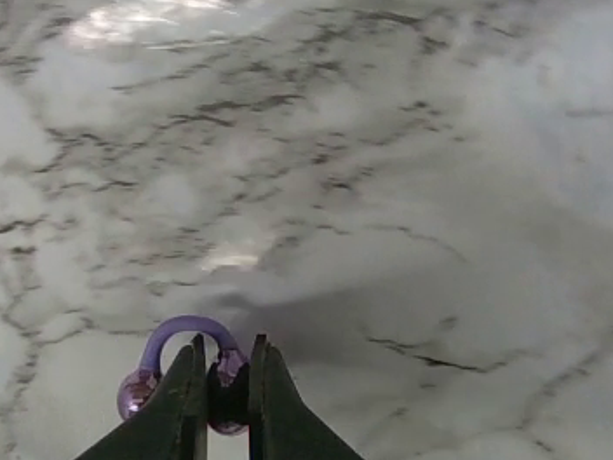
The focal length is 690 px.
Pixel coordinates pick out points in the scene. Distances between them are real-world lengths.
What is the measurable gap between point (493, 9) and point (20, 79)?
0.100 meters

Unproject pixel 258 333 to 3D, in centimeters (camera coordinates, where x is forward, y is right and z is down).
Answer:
(15.6, -1.1, 2.4)

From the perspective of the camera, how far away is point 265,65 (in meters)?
0.134

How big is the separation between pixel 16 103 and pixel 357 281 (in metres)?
0.086

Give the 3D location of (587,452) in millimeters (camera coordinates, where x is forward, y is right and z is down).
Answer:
(144, 59, 47)

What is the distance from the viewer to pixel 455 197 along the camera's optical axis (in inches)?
5.25

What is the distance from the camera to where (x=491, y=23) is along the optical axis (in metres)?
0.121

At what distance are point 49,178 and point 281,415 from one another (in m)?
0.088

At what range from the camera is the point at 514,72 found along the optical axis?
12.3 centimetres

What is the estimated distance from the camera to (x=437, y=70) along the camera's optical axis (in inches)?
4.97

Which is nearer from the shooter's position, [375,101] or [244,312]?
[375,101]

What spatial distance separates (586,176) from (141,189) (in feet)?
0.296

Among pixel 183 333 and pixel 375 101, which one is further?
pixel 183 333

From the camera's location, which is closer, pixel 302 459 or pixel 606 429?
pixel 302 459

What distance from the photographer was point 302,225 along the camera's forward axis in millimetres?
144

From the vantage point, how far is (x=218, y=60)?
5.37 inches

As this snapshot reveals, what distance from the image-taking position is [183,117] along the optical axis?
143 mm

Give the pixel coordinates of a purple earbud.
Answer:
(171,351)
